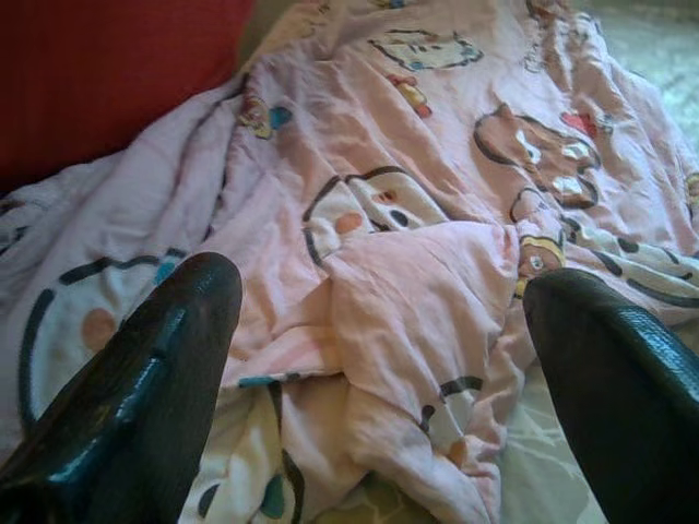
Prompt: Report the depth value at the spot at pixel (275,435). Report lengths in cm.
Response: 28.0 cm

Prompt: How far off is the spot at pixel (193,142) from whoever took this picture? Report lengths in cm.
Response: 46.6 cm

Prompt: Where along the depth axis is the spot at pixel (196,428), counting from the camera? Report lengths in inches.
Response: 3.1 in

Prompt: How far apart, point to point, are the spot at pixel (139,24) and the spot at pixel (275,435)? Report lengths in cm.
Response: 35.7 cm

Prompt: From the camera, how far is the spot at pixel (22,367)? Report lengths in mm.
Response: 283 mm

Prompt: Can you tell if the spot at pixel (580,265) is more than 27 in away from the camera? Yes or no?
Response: no

